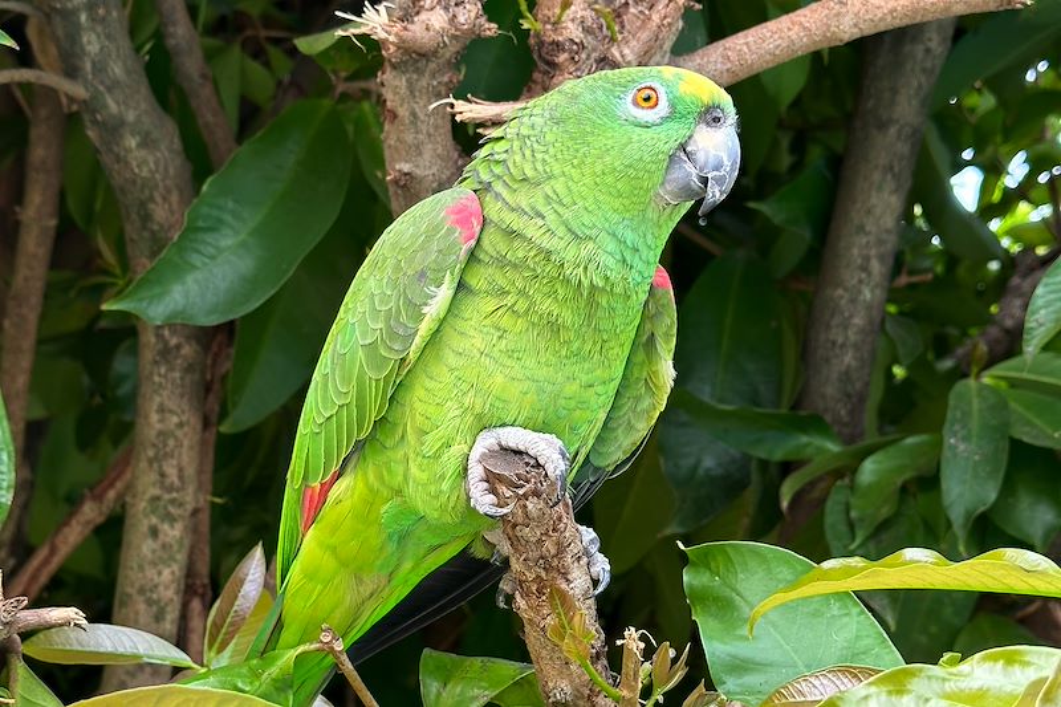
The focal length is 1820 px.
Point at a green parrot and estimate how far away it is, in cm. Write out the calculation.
Pixel: (495, 342)
Opposite edges: (272, 645), (691, 72)
Apparent size = sqrt((691 - 272)**2 + (645 - 72)**2) = 710 px
Real size ~ 30.0 cm
Distance = focal length * real size / apparent size = 1820 * 30.0 / 710 = 76.9 cm
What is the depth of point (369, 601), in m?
0.833
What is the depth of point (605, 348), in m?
0.775
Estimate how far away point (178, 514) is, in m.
0.942
